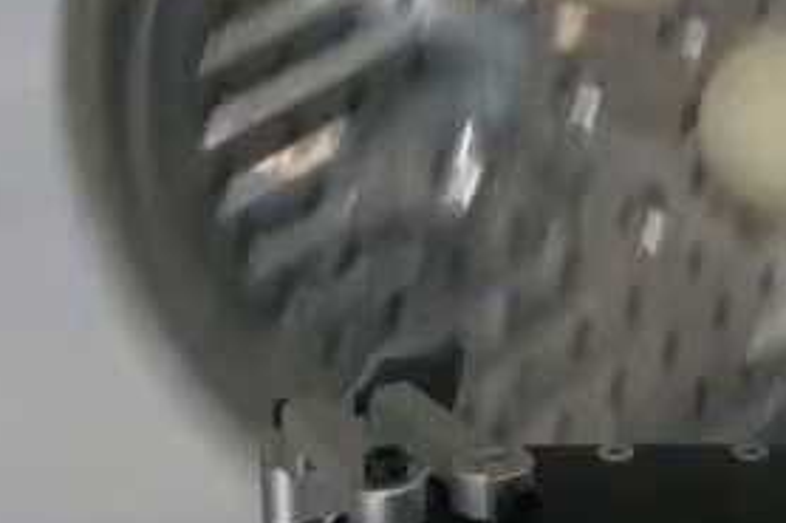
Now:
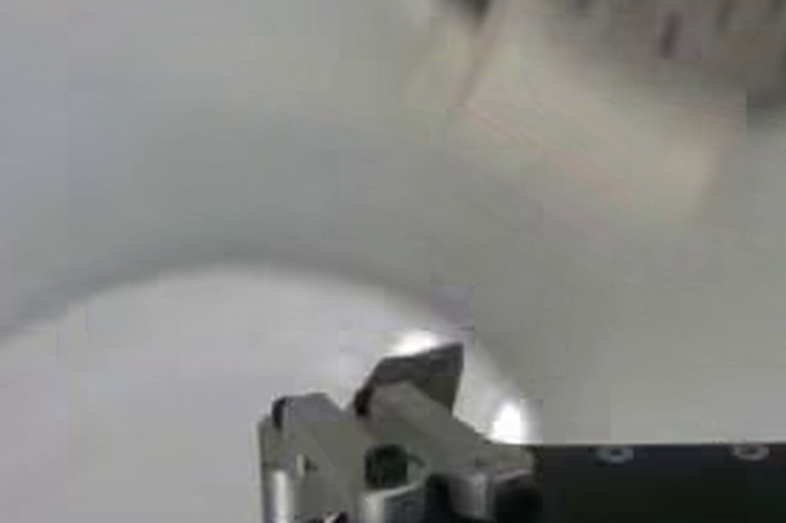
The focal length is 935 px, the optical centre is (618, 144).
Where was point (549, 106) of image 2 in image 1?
out of view
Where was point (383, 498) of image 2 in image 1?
on the gripper
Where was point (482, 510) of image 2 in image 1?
on the gripper
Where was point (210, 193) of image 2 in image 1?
out of view
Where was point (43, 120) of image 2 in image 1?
out of view
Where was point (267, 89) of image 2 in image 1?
[222, 478]
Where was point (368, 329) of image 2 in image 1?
out of view
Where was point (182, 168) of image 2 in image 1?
out of view
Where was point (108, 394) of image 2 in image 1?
out of view
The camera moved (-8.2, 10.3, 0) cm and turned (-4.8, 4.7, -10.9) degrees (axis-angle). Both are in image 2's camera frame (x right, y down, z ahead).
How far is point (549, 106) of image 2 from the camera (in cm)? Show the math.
Same point in image 1: out of view, so can't triangulate
Estimated depth ≈ 26.6 cm
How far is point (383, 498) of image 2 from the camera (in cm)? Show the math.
Same point in image 1: it moves with the camera, so can't triangulate
Estimated depth ≈ 14.2 cm
